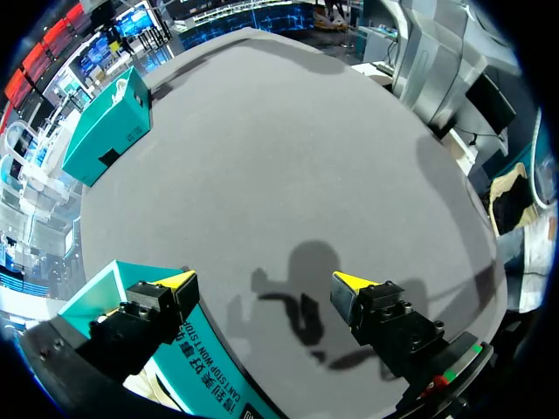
The picture puts point x=137, y=143 at a depth of 38.9 centimetres.
Depth comparison of point x=350, y=209 and point x=155, y=204: the farther is point x=155, y=204.
Of point x=417, y=286 and point x=357, y=154, the one nearer the lens is point x=417, y=286.
The camera's distance to point x=125, y=227 comes out to 30.6 centimetres.
Point x=354, y=230 lies at roughly 25.8 centimetres from the camera.
